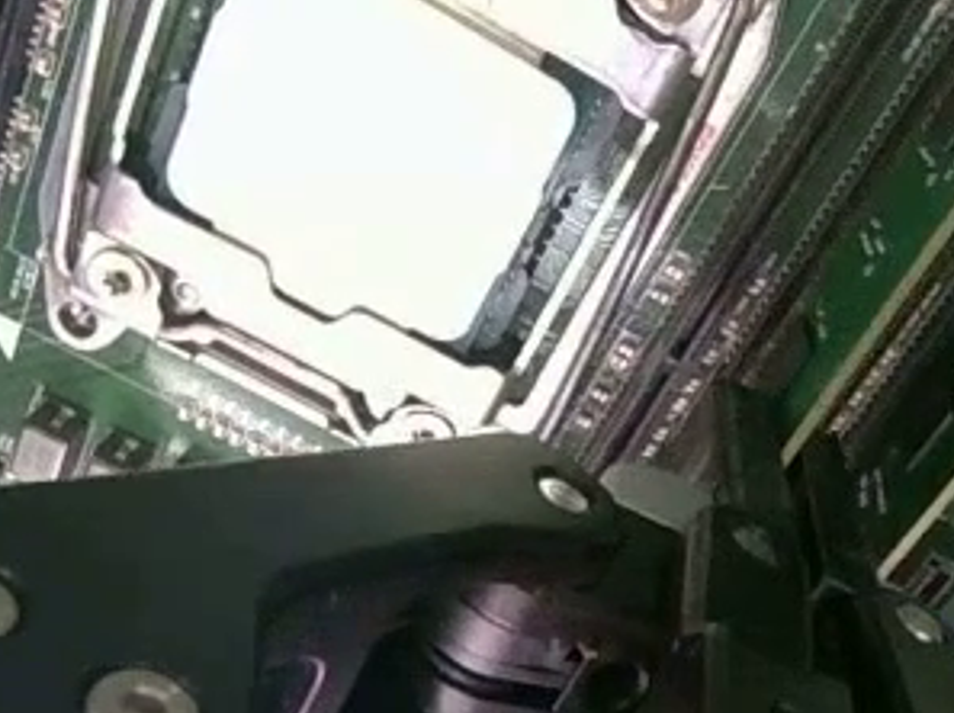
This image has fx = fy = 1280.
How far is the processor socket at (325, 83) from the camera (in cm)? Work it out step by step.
Real size ≈ 7.7 cm
Opposite edges: (92, 22), (697, 182)
Size in pixels = √((697 - 92)² + (182 - 22)²) = 626 px
Distance = focal length · real size / size in pixels = 1280 · 7.7 / 626 = 15.7 cm
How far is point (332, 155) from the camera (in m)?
0.158
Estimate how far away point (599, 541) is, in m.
0.117
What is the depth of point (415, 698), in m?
0.111
